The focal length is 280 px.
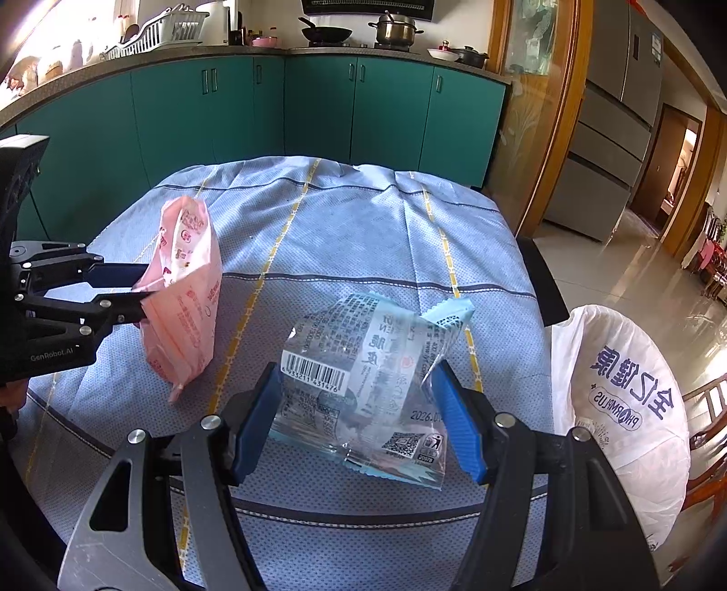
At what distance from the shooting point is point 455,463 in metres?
0.12

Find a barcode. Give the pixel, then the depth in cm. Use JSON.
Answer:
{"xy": [313, 372], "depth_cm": 10.0}

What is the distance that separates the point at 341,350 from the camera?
4.04 inches

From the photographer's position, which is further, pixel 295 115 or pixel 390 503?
pixel 295 115

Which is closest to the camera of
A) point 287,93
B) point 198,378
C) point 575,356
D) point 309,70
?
point 198,378

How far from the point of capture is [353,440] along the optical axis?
0.10m

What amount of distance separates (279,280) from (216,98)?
1.05m

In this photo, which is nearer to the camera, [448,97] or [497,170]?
[448,97]

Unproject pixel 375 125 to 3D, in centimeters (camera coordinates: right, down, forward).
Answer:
(8.8, -97.5, 139.9)

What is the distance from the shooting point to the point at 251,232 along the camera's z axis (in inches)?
10.04

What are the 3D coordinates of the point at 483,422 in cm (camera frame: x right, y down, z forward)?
(3.7, 3.8, 7.2)

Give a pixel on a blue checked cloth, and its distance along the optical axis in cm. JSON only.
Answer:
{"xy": [355, 218], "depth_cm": 28.5}

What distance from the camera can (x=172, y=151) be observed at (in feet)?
2.17

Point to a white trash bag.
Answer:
(623,387)

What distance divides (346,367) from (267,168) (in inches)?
14.18

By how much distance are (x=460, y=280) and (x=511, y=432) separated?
17.4 cm

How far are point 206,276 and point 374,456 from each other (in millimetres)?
118

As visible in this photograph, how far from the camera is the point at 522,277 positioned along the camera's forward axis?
0.24m

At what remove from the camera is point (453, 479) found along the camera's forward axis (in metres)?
0.12

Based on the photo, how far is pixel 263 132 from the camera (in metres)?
1.23
